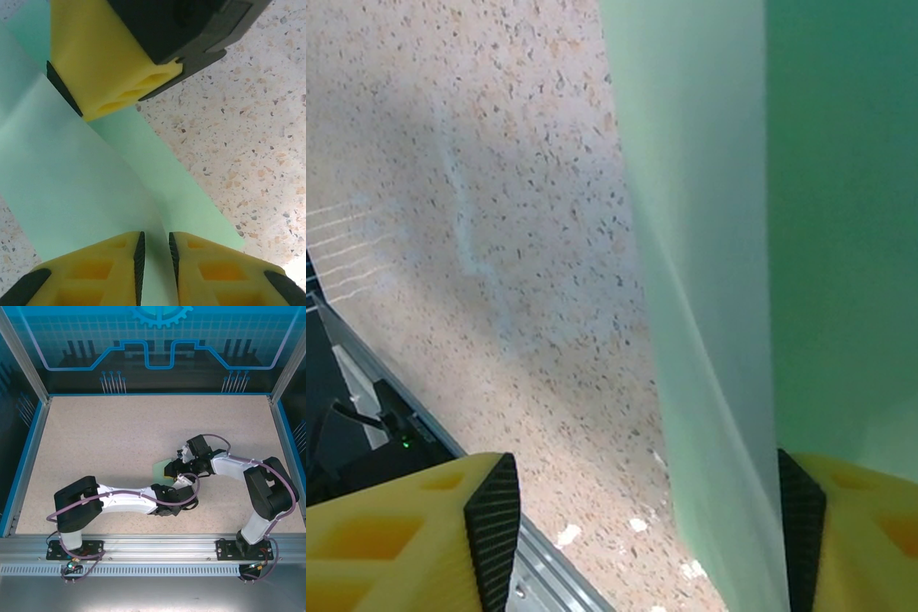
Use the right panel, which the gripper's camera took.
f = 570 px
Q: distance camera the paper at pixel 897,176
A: approx. 9.5 cm
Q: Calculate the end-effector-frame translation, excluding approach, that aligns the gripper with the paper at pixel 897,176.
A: 4.2 cm right and 4.4 cm up
